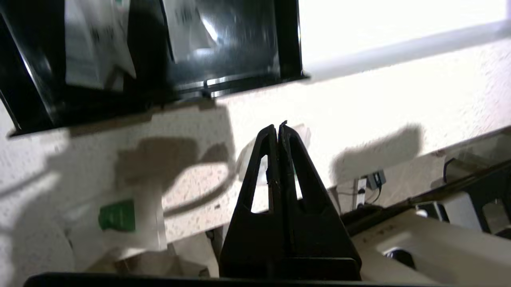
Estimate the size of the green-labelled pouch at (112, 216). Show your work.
Physical size ≈ 2.9 cm
Edge pixels: (98, 217), (134, 215)
Apparent size = √((134 − 98)² + (217 − 215)²) = 36 px
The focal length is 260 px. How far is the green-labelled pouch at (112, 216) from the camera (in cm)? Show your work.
Distance = focal length × physical size ÷ apparent size = 260 × 2.9 ÷ 36 = 20.9 cm
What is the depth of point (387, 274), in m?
0.30
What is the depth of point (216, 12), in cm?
21.5
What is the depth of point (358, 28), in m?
0.27
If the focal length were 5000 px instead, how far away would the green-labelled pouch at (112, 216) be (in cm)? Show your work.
Distance = focal length × physical size ÷ apparent size = 5000 × 2.9 ÷ 36 = 402.8 cm
